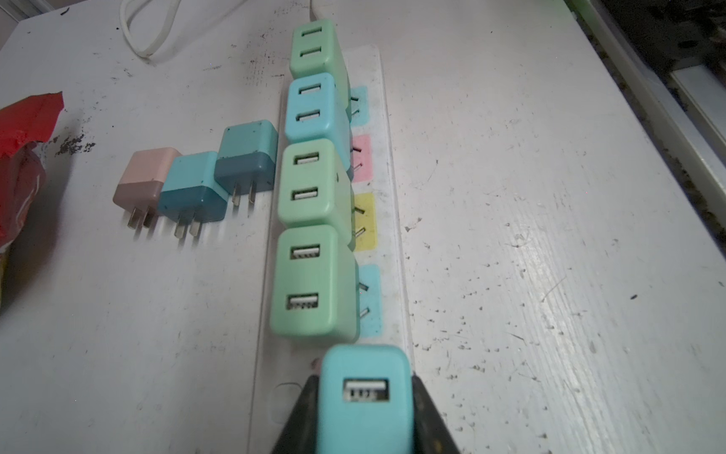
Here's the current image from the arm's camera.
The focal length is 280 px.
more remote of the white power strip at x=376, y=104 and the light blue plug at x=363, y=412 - The white power strip.
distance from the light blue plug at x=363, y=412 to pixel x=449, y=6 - 31.8 cm.
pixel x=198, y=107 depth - 27.9 cm.
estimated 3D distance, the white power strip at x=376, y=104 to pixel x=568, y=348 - 17.6 cm.
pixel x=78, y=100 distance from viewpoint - 32.3 cm.
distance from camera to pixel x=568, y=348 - 14.7 cm.
